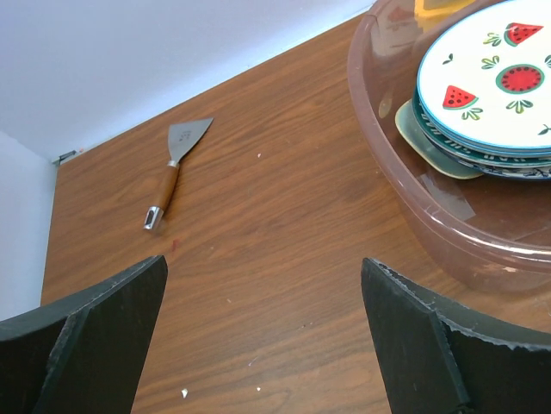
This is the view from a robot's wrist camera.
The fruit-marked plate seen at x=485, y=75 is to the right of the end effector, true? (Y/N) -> Y
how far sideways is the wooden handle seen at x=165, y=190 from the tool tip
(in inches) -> Close to 6.4in left.
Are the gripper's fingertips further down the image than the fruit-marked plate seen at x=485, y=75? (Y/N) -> Y.
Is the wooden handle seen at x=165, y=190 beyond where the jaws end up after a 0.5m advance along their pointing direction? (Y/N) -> N
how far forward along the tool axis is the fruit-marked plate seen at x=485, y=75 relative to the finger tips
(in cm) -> Looks like 26.4cm.
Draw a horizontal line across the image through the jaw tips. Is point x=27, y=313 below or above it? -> Point x=27, y=313 appears below the jaw tips in the image.
